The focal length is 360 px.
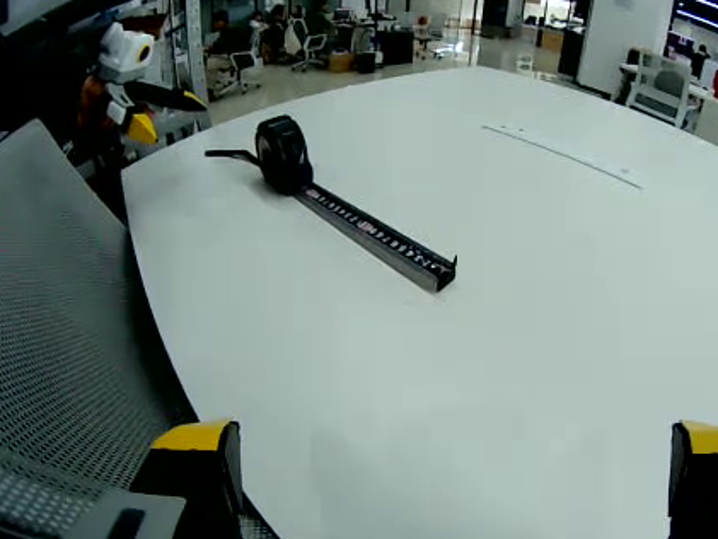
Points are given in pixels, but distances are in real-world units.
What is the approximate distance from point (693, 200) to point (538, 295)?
16.31 inches

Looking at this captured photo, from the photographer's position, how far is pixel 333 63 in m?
4.288

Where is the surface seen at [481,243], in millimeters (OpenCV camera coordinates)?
(121, -26, 343)

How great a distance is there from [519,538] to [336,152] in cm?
52.1

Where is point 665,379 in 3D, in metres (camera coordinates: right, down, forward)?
(0.232, 0.091, 0.196)

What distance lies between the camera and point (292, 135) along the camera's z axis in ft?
1.338

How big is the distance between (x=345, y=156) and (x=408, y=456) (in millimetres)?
430

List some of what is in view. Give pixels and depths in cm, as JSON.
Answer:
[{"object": "tape measure", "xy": [280, 150], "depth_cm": 40.9}]

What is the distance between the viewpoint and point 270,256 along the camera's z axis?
0.355 metres

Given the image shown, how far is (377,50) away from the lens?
13.775ft

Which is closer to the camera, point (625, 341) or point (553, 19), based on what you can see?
point (625, 341)

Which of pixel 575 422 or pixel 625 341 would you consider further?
pixel 625 341

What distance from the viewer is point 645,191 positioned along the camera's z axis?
0.412 meters

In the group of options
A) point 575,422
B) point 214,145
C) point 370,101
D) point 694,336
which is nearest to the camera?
point 575,422

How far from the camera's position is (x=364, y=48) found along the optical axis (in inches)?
166.18

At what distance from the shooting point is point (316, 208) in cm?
40.2

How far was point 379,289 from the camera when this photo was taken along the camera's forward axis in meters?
0.308

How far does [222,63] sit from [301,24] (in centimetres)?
131.0
